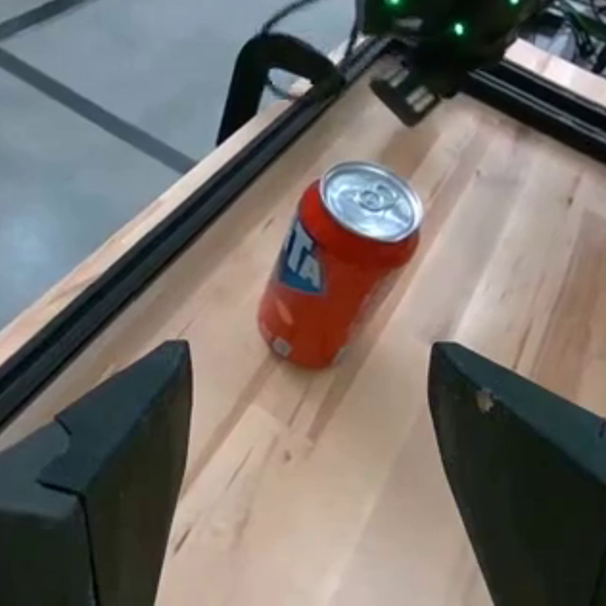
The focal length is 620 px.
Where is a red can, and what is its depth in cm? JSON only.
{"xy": [338, 265], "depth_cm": 30.9}
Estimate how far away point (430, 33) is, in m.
0.47
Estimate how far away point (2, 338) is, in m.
0.35
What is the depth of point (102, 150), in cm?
174.6
